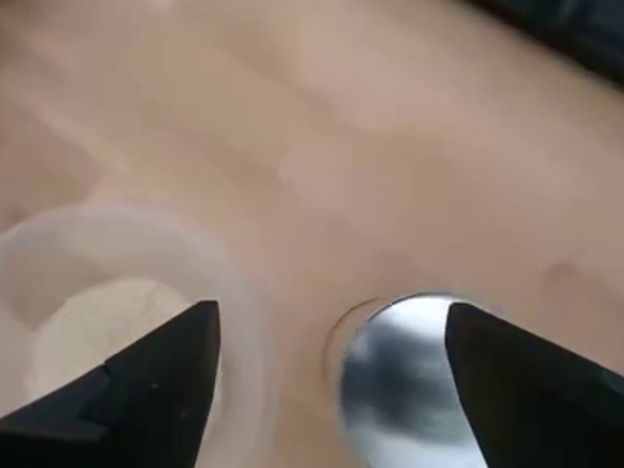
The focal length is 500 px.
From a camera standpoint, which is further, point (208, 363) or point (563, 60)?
point (563, 60)

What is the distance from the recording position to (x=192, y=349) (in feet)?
0.260

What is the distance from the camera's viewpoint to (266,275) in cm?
26.5

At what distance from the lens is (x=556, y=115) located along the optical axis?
282 mm

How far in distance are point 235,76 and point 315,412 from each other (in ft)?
0.622

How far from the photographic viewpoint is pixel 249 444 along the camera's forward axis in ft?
0.661

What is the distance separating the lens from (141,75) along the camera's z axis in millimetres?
282

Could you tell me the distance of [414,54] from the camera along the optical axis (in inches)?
11.30

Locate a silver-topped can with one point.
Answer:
(418,398)

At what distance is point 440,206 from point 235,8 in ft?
0.542

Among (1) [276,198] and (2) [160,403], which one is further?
(1) [276,198]

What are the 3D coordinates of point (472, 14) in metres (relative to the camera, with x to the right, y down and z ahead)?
(0.093, -0.128, 0.292)

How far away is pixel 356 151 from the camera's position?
27.7cm

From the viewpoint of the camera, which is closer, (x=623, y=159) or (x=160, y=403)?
(x=160, y=403)

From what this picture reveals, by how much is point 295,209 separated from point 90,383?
0.691ft

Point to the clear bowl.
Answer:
[92, 334]

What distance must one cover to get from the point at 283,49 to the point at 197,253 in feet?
0.448

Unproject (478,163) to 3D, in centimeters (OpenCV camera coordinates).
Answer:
(9.2, -3.9, 27.7)

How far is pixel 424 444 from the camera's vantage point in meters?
0.169
